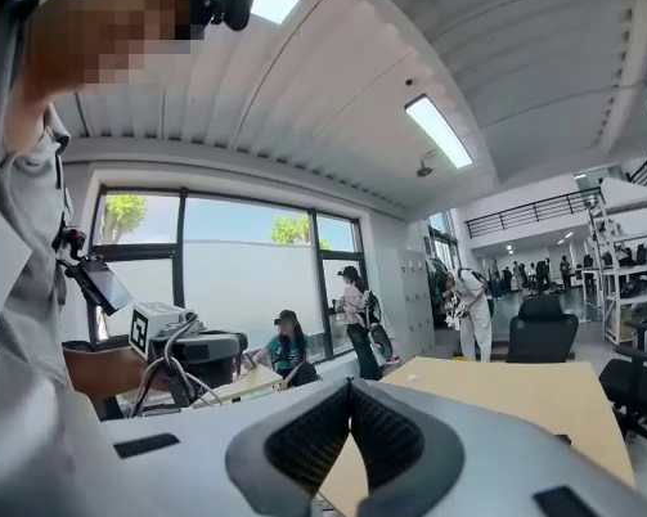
From this vantage point, how far off is the spot at pixel (x=400, y=263), in meters? Tell me briefly.
Looks like 2.72 meters.

Distance of the spot at pixel (x=252, y=242) from the lens, in meters? Tell me briefly.
The spot at pixel (x=252, y=242) sits about 2.38 meters away.

Which is further off, the spot at pixel (x=414, y=385) or the spot at pixel (x=194, y=138)? Tell me briefly.
the spot at pixel (x=194, y=138)

